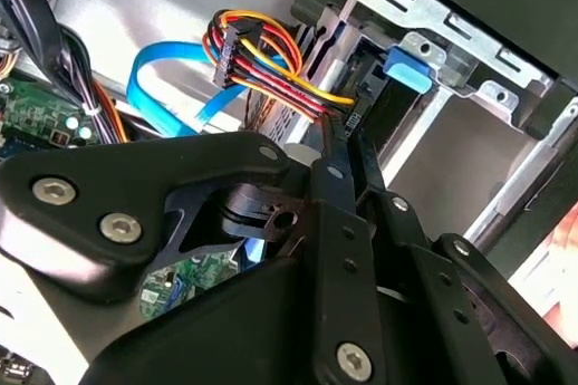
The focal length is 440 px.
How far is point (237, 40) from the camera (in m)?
0.16
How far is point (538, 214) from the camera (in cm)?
16.8
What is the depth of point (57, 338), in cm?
6.6
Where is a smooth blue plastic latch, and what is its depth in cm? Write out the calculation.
Location: (402, 67)
Endpoints: (387, 58), (432, 83)
Apparent size = sqrt((432 - 387)^2 + (83 - 58)^2) = 51 px
Physical size ≈ 1.7 cm
Depth = focal length * physical size / apparent size = 440 * 1.7 / 51 = 14.7 cm
